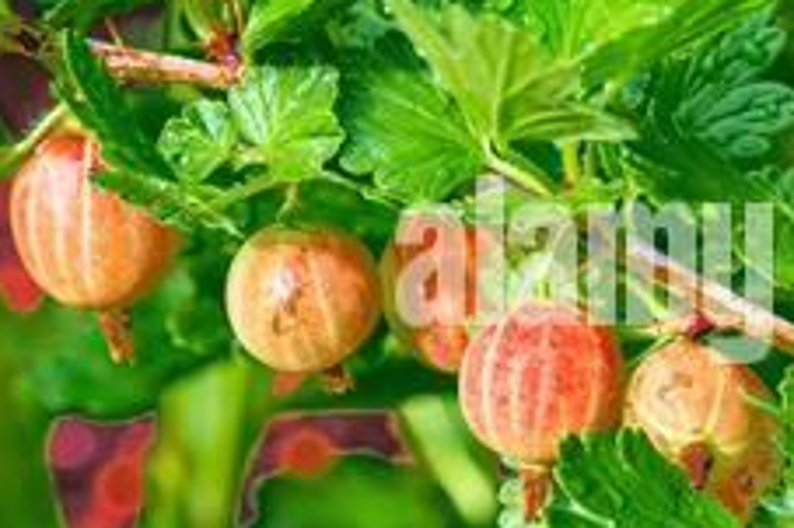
Euclidean distance the green leaf @ (729, 1) to the spot at (739, 438) (m): 0.061
Euclidean distance the ripe red gooseberry @ (540, 386) to the striped gooseberry @ (85, 236) (m): 0.057
Euclidean distance the spot at (341, 36) to the spot at (330, 508) (m): 0.232
depth at the green leaf @ (729, 1) (m): 0.427
the striped gooseberry @ (85, 236) camera depth (m): 0.479
estimated depth of the ripe red gooseberry @ (540, 386) (m): 0.459
the spot at (732, 484) camera depth (m): 0.478
measured depth of the spot at (330, 508) (m): 0.711
